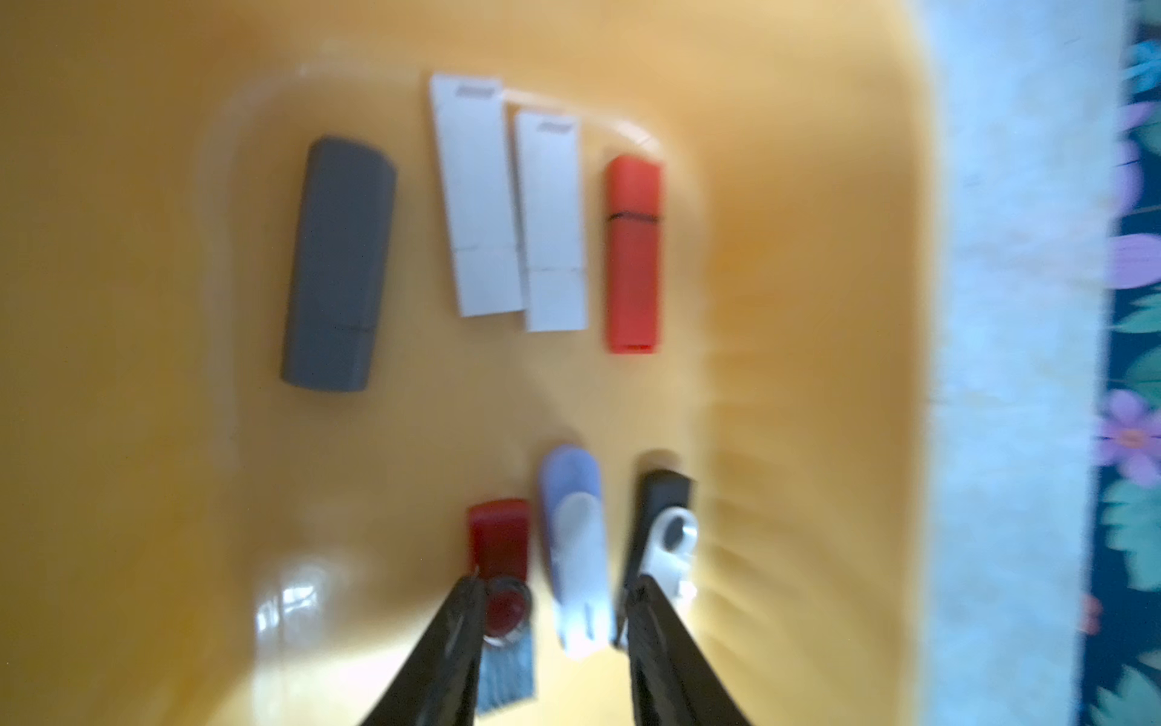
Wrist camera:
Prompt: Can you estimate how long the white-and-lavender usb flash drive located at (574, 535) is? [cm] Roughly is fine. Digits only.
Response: 6

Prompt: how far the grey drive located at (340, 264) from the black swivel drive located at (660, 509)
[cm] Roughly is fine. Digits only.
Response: 11

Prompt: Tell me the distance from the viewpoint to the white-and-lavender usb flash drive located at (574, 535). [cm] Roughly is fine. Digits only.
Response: 11

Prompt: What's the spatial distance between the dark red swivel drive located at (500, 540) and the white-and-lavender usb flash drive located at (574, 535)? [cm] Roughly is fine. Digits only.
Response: 2

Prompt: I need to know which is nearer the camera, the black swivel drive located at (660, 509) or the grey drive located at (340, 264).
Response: grey drive

